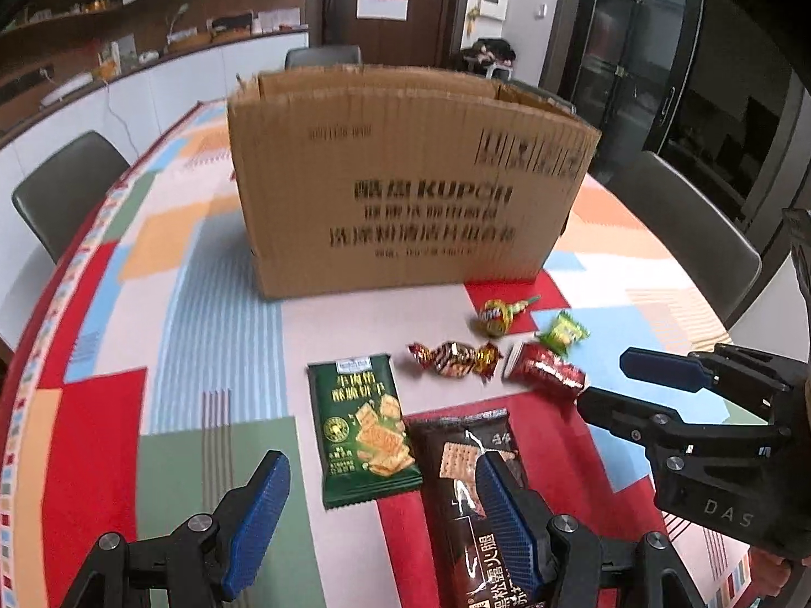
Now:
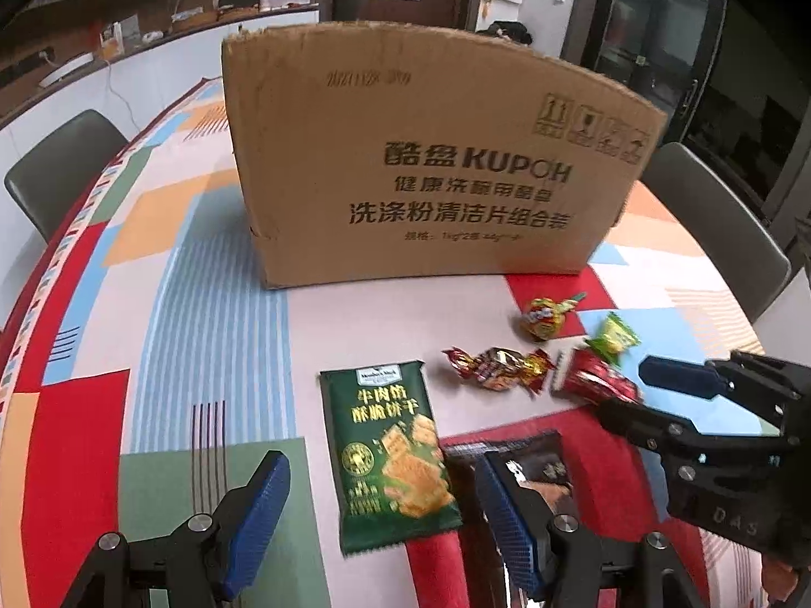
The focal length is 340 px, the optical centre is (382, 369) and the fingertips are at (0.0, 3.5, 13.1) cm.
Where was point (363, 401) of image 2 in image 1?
[341, 385]
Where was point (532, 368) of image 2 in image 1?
[483, 358]
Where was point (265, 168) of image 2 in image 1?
[263, 206]
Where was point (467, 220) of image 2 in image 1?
[426, 239]
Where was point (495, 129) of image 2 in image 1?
[442, 164]
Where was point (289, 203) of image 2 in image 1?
[281, 231]
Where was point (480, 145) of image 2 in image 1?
[431, 177]
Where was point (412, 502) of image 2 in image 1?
[380, 463]
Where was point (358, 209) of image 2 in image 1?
[335, 234]
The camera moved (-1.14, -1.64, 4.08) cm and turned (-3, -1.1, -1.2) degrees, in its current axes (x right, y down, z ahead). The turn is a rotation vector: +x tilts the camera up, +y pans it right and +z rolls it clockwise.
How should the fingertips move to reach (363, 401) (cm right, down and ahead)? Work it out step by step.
Match in image 1: (341, 385)
Lens distortion: small
With the camera's turn undone = (341, 385) rotated by (3, 1.1, 1.2) degrees = (348, 366)
Disparity in y = 366 - 401 = -35 px
Pixels from centre = 366 - 369 = -3 px
Depth = (focal length * move down - pixels from centre * move ahead) / disparity = (340 * (-1.64) - (-3) * 4.08) / (-35) = (-557.6 - (-12.24)) / (-35) = -545.36 / (-35) = 15.6 cm
Right of the camera = (x - centre x) * depth / focal length = (363 - 382) * 15.6 / 340 = -0.9 cm
Down from the camera = (y - centre y) * depth / focal length = (401 - 369) * 15.6 / 340 = 1.5 cm
From the fingertips = (right, down, depth) - fingertips = (-0.9, 1.5, 15.6) - (0.0, 3.5, 13.1) = (-0.9, -2.0, 2.5) cm
If I closed now, would that point be between the fingertips? no
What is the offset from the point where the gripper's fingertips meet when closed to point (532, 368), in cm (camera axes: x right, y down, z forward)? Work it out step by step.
Match in image 1: (483, 358)
Lens distortion: too large to triangulate
Depth by eye ~ 17.2 cm
Right of the camera ~ 8.2 cm
Down from the camera ~ -0.1 cm
From the fingertips = (right, down, depth) - fingertips = (8.2, -0.1, 17.2) - (0.0, 3.5, 13.1) = (8.2, -3.6, 4.1) cm
If I closed now, would that point be between the fingertips? no
